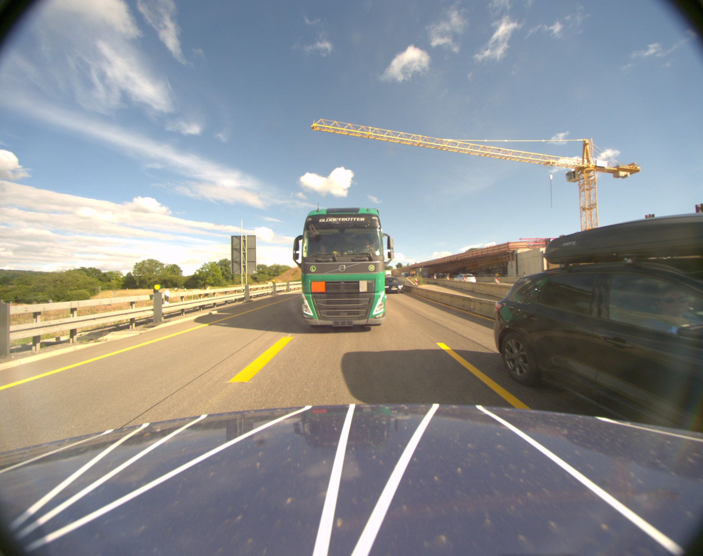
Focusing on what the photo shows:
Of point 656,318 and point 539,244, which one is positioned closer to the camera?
point 656,318

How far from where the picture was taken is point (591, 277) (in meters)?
2.88

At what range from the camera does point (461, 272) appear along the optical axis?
2504 inches

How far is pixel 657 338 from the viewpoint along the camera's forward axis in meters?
2.61

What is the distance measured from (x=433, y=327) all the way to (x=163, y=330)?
31.2 feet

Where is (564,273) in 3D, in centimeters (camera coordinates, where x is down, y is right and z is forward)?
(-9, 264, 309)

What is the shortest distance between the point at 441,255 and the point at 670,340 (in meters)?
68.4

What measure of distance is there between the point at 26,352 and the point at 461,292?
23031 mm

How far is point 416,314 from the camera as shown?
1070 centimetres

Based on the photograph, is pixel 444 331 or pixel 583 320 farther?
pixel 444 331

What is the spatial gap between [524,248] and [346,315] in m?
41.3

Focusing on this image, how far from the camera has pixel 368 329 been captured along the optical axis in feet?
26.0

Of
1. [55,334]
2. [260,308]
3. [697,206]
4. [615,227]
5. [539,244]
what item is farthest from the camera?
[539,244]

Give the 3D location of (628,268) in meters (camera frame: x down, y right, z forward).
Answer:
(-0.12, 2.64, 2.37)

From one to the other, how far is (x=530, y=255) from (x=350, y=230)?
178 inches

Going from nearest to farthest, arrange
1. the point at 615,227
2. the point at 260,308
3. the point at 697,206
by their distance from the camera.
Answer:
the point at 260,308
the point at 697,206
the point at 615,227

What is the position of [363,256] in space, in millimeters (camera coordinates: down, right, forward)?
(-791, 354, 8218)

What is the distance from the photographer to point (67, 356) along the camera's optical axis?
5.83 meters

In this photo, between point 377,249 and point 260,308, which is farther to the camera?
point 260,308

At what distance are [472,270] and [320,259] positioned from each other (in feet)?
184

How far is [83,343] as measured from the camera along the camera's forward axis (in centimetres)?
790

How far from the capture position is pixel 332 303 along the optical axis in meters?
6.70

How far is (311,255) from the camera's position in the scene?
8.03 m
